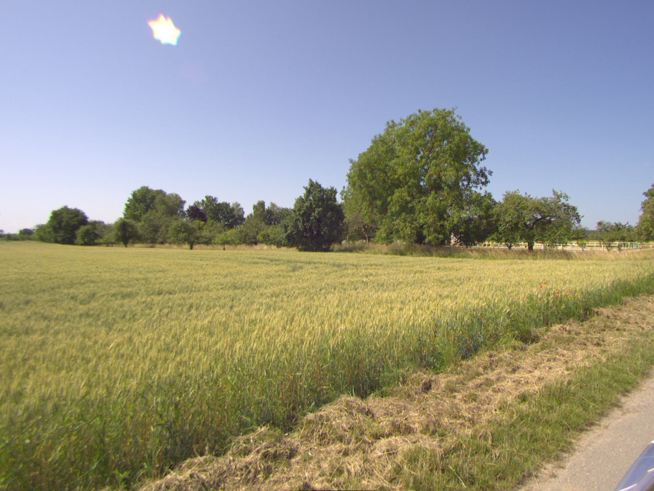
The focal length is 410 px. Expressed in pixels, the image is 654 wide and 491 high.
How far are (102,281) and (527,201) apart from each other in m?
31.5

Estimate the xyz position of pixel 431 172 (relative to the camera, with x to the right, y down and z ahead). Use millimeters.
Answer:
(10233, -6827, 39265)

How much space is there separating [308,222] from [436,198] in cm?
1337

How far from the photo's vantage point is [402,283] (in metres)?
10.6

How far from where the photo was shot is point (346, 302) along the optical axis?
23.1ft

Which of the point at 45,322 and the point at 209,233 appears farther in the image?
the point at 209,233

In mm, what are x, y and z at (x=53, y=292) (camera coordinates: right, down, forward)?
(-7030, 1163, 10697)

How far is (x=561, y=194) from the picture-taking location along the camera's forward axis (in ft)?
110

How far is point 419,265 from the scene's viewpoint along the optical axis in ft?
65.4

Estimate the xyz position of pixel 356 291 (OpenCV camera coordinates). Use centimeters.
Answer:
(69, 101, 936)

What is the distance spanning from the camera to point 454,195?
38.6 metres

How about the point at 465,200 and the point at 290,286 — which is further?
the point at 465,200

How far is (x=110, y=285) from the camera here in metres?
12.0

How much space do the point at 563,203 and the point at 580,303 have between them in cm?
2898

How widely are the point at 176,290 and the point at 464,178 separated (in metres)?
38.3

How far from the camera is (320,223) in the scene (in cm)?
4306

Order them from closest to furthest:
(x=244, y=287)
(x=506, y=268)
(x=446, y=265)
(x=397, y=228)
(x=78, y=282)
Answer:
(x=244, y=287) < (x=78, y=282) < (x=506, y=268) < (x=446, y=265) < (x=397, y=228)

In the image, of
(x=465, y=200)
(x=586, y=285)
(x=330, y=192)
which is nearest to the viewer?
(x=586, y=285)

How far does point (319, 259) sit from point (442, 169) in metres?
18.1

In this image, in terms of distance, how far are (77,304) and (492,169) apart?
130 ft

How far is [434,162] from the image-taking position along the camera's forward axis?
38.0m

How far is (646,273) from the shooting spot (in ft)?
40.2

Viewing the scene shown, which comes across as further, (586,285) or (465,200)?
(465,200)
